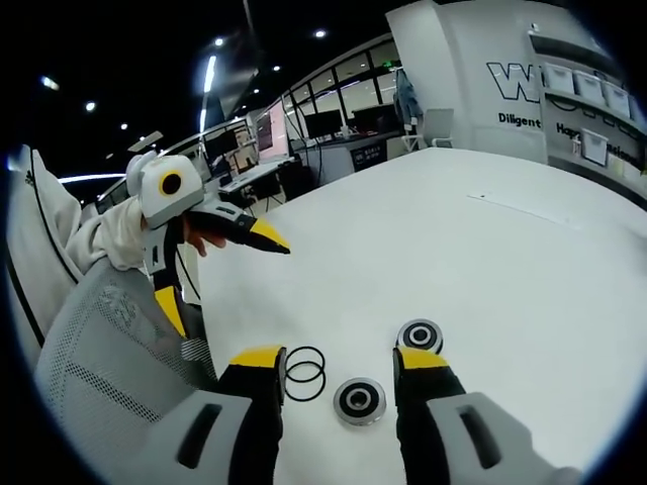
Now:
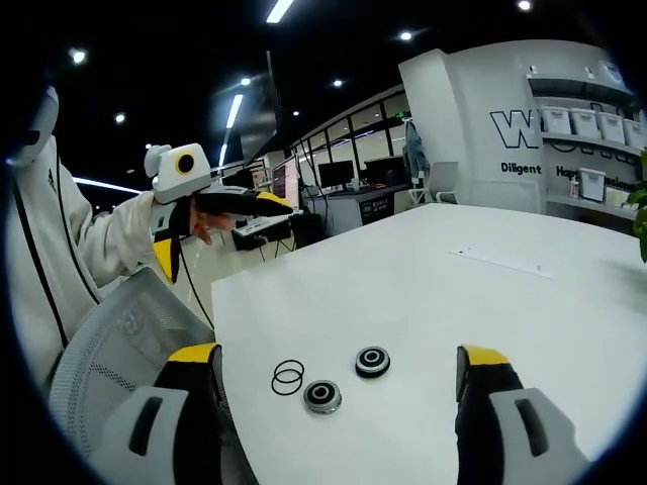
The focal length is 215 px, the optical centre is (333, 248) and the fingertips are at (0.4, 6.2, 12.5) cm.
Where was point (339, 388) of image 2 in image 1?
[385, 389]
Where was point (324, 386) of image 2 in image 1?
[362, 389]
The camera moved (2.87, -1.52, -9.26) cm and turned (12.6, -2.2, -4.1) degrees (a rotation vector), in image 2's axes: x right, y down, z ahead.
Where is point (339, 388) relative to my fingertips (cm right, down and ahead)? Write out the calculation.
In image 1: (385, 389)
Lens distortion: large, but it mostly cancels out here
Corrected for the turn = (385, 389) rotated by (-12.6, 2.2, 4.1) degrees = (391, 477)
Disparity in y = 477 - 388 = 89 px
Pixels from centre = 477 - 248 = 229 px
Depth = (focal length · move down - pixels from centre · move ahead) / disparity = (215 · (-1.52) - 229 · (-9.26)) / 89 = (-326.8 - (-2120.54)) / 89 = 1793.74 / 89 = 20.2 cm
Right of the camera ≈ 0.6 cm
Down from the camera ≈ 15.7 cm
Offset = (right, down, depth) - fingertips = (0.6, 15.7, 20.2) - (0.4, 6.2, 12.5) = (0.2, 9.5, 7.7) cm
Between the fingers? no
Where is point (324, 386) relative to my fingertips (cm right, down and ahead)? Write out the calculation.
In image 1: (362, 389)
Lens distortion: large, but it mostly cancels out here
Corrected for the turn = (362, 389) rotated by (-12.6, 2.2, 4.1) degrees = (363, 473)
Disparity in y = 473 - 386 = 87 px
Pixels from centre = 473 - 248 = 225 px
Depth = (focal length · move down - pixels from centre · move ahead) / disparity = (215 · (-1.52) - 225 · (-9.26)) / 87 = (-326.8 - (-2083.5)) / 87 = 1756.7 / 87 = 20.2 cm
Right of the camera ≈ -1.1 cm
Down from the camera ≈ 15.4 cm
Offset = (right, down, depth) - fingertips = (-1.1, 15.4, 20.2) - (0.4, 6.2, 12.5) = (-1.5, 9.2, 7.7) cm
Between the fingers? no
